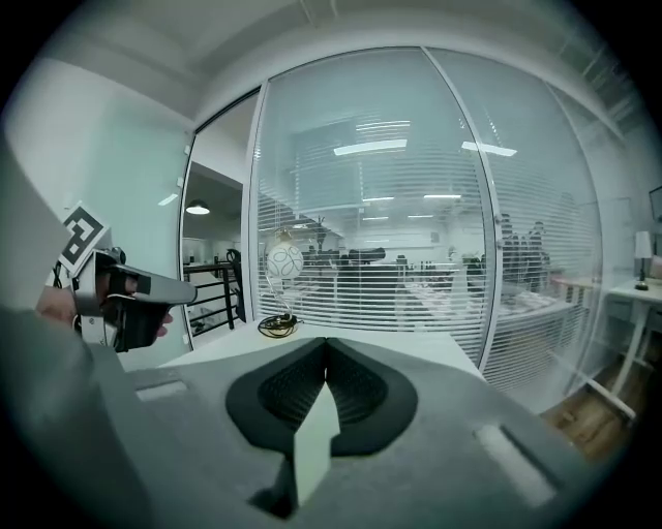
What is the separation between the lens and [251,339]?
0.482 meters

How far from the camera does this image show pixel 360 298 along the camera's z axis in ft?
1.913

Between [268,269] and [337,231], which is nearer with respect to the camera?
[268,269]

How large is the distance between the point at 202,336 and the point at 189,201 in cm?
261.8

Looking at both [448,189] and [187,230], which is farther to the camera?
[187,230]

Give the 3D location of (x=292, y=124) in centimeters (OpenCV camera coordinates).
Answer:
(-19.3, -70.5, 63.6)

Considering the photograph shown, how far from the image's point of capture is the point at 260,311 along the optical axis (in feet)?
2.387

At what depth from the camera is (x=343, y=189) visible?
0.587 meters

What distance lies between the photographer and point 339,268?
606 mm

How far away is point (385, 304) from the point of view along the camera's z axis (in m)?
0.555

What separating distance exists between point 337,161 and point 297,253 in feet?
1.375

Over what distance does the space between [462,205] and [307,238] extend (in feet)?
2.028

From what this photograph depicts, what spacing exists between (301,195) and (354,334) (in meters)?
0.596

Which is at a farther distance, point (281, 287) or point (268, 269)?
point (281, 287)

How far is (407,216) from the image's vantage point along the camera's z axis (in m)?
0.523

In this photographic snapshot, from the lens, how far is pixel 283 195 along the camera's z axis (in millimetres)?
668

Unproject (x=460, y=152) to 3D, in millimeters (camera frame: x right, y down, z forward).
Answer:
(508, -427, 426)

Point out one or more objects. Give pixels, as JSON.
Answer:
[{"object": "sheet", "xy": [313, 442]}]
